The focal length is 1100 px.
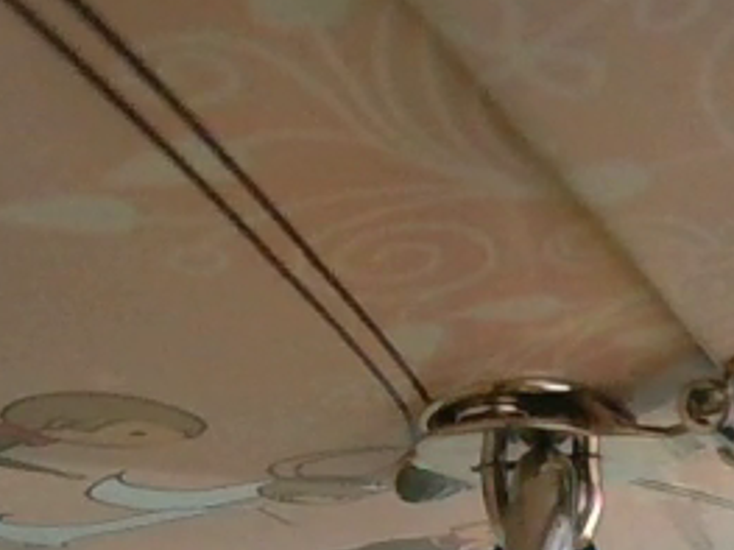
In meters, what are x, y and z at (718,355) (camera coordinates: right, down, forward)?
(0.026, 0.006, 0.078)

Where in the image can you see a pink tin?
(207, 40)

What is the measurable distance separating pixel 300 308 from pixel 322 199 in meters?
0.014

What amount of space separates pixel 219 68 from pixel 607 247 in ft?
0.084

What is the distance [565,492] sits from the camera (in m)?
0.073

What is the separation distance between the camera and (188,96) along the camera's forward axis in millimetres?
50

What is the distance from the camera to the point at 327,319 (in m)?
0.071

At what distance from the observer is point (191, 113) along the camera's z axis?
51 millimetres

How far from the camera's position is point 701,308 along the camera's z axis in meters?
0.070

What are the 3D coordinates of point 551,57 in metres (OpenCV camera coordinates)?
(0.008, -0.009, 0.047)

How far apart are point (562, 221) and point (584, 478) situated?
0.023 meters

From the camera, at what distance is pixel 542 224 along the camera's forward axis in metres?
0.060

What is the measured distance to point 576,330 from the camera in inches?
2.88

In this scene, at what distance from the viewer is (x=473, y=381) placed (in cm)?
8.1
